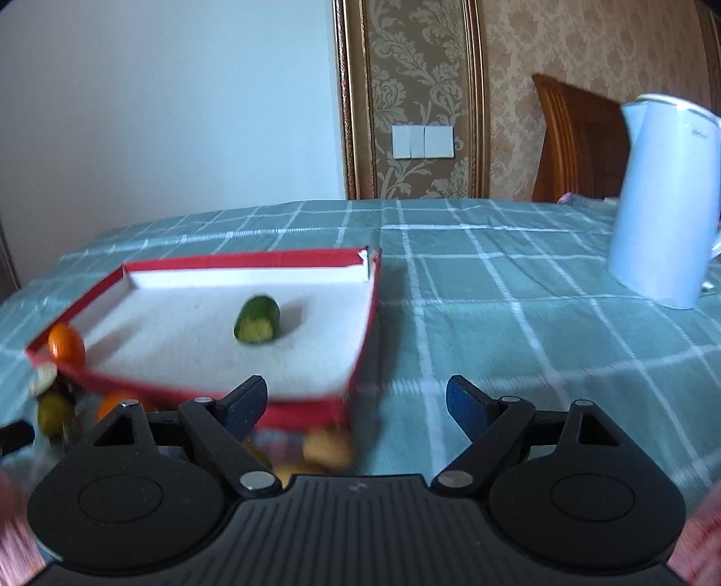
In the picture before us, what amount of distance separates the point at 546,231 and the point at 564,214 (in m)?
0.13

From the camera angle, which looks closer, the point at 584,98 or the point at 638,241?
the point at 638,241

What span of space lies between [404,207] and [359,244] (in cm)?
18.4

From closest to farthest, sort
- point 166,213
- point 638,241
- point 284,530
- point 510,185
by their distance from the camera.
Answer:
point 284,530
point 638,241
point 166,213
point 510,185

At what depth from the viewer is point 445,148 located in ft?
2.66

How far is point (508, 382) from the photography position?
201 mm

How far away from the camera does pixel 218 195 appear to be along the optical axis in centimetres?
83.1

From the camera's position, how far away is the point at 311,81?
73.6cm

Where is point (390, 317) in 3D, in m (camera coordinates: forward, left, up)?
(0.276, -0.026, -0.014)

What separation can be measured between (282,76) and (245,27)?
0.607ft

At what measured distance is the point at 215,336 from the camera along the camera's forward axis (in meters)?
0.26

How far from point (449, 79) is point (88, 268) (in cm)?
92.0

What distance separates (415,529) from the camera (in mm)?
44

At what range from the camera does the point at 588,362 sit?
20.6 centimetres

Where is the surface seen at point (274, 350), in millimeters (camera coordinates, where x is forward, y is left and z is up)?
(244, 62, -37)

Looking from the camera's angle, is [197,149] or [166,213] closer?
[197,149]

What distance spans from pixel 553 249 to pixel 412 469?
357 mm

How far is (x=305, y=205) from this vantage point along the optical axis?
59.7cm

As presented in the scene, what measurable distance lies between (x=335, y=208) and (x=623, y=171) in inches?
44.00

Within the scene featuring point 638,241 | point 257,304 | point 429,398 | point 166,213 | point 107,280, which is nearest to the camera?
point 429,398

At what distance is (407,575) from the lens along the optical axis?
0.04 meters

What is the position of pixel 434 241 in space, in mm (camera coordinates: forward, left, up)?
(417, -97, 75)

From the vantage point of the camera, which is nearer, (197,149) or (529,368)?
(529,368)
